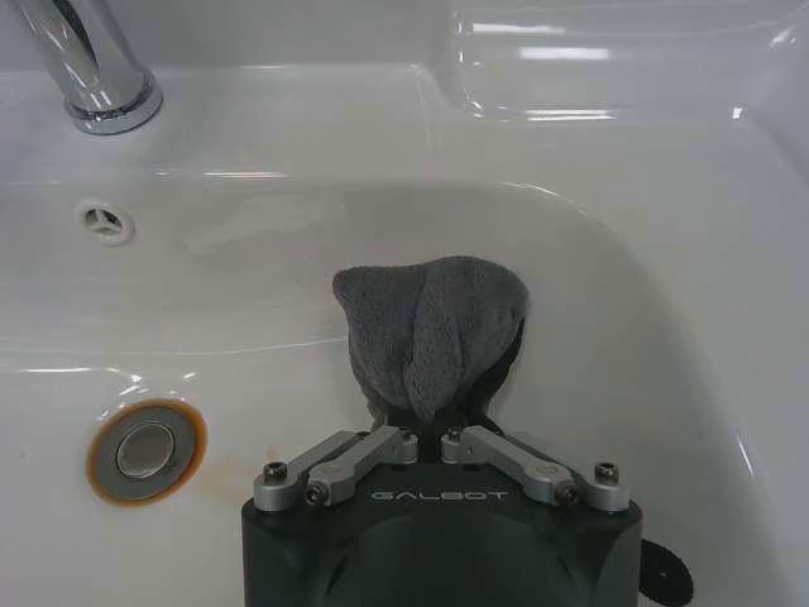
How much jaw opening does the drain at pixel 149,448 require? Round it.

7 cm

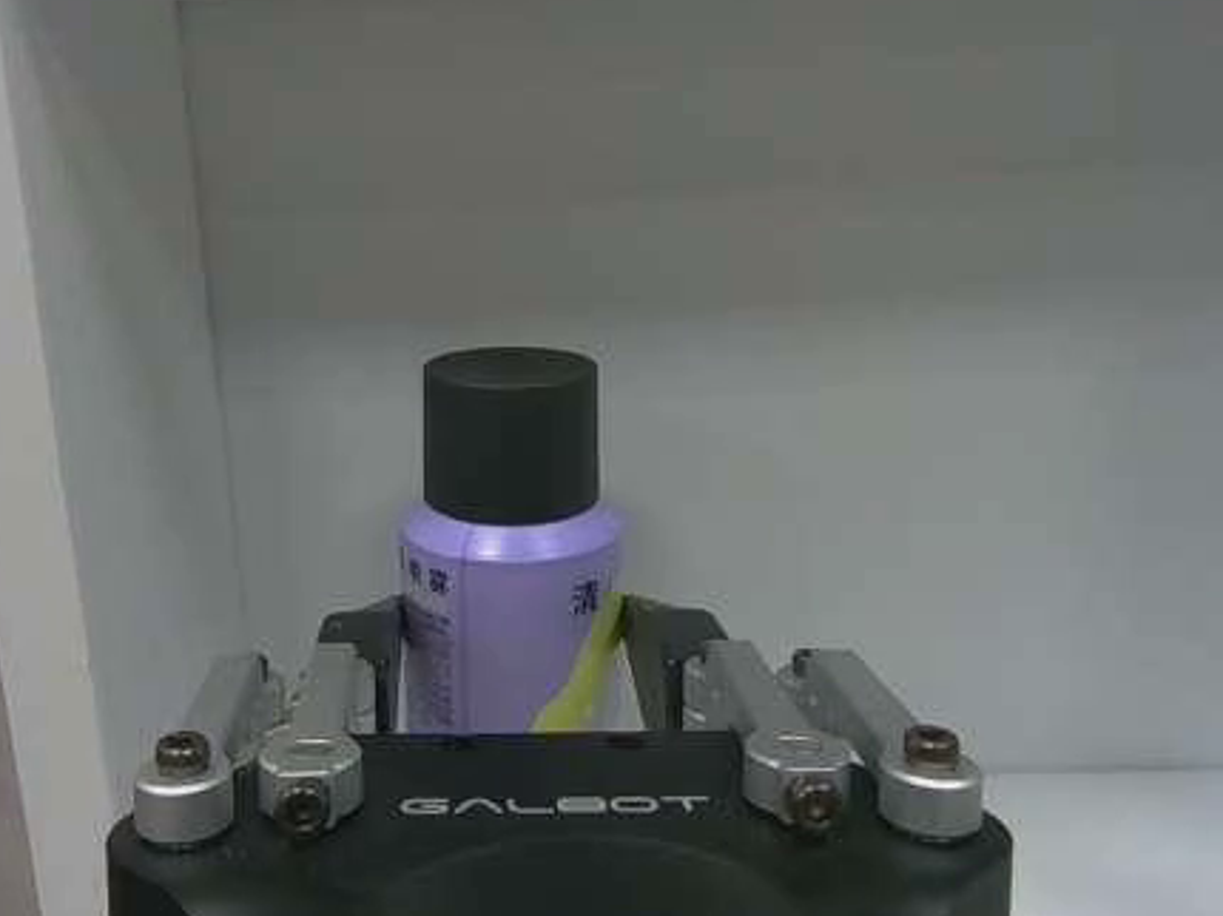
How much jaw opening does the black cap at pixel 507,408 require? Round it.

3 cm

